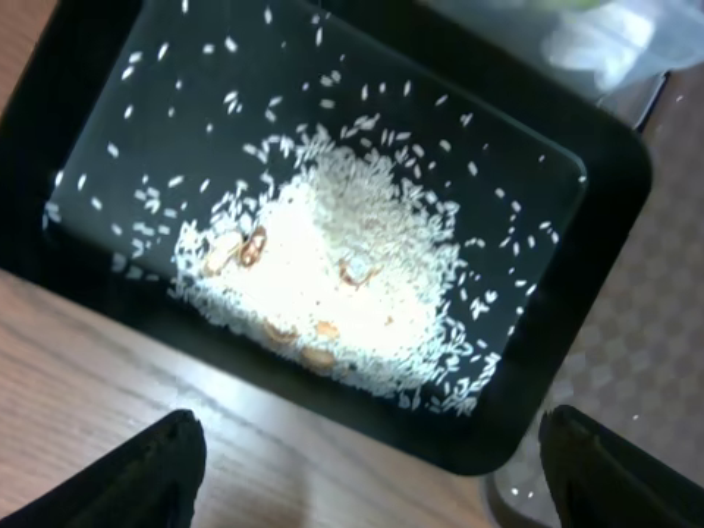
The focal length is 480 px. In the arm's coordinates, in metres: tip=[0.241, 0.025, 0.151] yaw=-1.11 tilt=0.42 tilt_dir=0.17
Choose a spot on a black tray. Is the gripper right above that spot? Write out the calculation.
Black tray: pixel (44, 220)
Going straight down, the gripper lands at: (328, 312)
Gap right in the image ≈ -0.140 m
Gap up in the image ≈ 0.046 m
Image right, in the arm's axes = (cos(yaw), sin(yaw)) = (cos(-1.11), sin(-1.11)) = (0.445, -0.896)
Image up, in the arm's axes = (-sin(yaw), cos(yaw)) = (0.896, 0.445)
Move = gap right × image right + gap up × image up = -0.140 × (0.445, -0.896) + 0.046 × (0.896, 0.445) = (-0.021, 0.146) m
Target = tip + move = (0.241, 0.025) + (-0.021, 0.146) = (0.220, 0.171) m
Distance to move = √((-0.021)² + 0.146²) = 0.148 m
Lined up (within 0.02 m)? 0.148 ≥ 0.02, so no
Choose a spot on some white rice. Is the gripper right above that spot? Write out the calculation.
White rice: pixel (323, 279)
Going straight down, the gripper lands at: (328, 312)
Gap right in the image ≈ -0.003 m
Gap up in the image ≈ 0.017 m
Image right, in the arm's axes = (cos(yaw), sin(yaw)) = (cos(-1.11), sin(-1.11)) = (0.445, -0.896)
Image up, in the arm's axes = (-sin(yaw), cos(yaw)) = (0.896, 0.445)
Move = gap right × image right + gap up × image up = -0.003 × (0.445, -0.896) + 0.017 × (0.896, 0.445) = (0.014, 0.010) m
Target = tip + move = (0.241, 0.025) + (0.014, 0.010) = (0.255, 0.035) m
Distance to move = √(0.014² + 0.010²) = 0.017 m
Lined up (within 0.02 m)? 0.017 < 0.02, so yes
